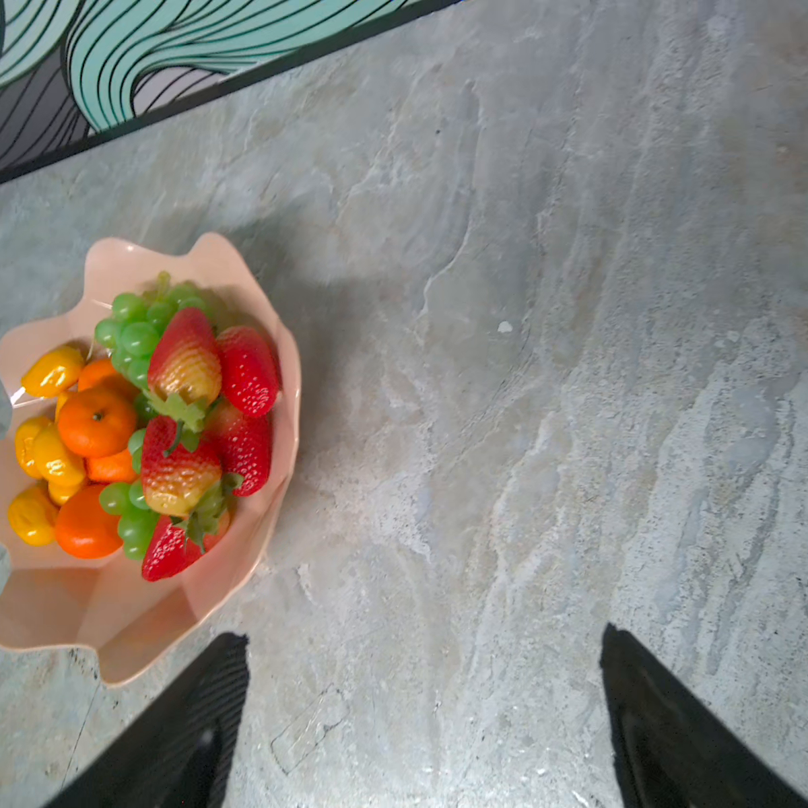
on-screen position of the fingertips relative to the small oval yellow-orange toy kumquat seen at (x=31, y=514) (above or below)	below
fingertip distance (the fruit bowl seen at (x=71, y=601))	297 millimeters
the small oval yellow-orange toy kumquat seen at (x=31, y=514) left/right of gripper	left
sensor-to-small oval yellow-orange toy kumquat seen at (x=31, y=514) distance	296 millimeters
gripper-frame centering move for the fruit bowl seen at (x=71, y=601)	217 millimeters to the left, then 147 millimeters down
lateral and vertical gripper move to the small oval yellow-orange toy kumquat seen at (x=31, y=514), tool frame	251 millimeters to the left, then 107 millimeters down
